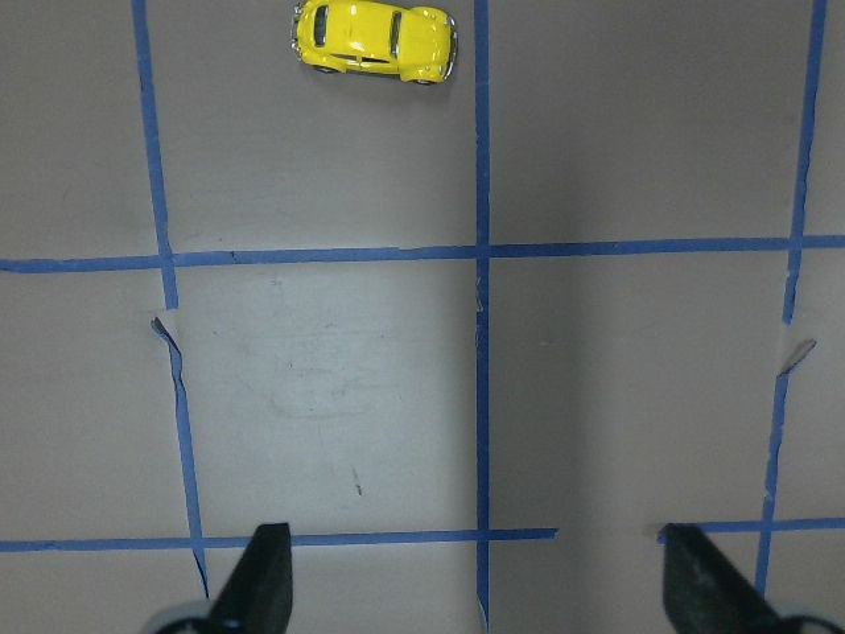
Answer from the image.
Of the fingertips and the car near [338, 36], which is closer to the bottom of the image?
the fingertips
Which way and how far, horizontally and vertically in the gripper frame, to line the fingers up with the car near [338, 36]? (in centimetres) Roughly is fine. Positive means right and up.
(-7, 22)
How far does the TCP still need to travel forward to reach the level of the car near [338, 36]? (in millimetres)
277
